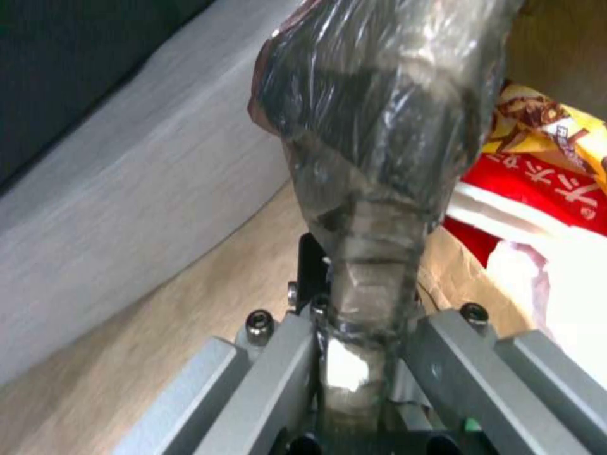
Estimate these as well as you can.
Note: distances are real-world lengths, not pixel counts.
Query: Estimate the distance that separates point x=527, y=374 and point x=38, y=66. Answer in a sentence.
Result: I get 0.230 metres.
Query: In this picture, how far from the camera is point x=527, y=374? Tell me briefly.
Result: About 0.074 metres from the camera.
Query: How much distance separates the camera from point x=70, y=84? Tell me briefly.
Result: About 0.173 metres from the camera.
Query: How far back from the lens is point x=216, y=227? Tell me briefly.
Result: Somewhere near 0.313 metres.
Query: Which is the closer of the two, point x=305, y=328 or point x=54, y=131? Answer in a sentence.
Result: The closer one is point x=305, y=328.
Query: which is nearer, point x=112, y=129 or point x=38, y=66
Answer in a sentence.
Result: Point x=38, y=66 is closer to the camera.
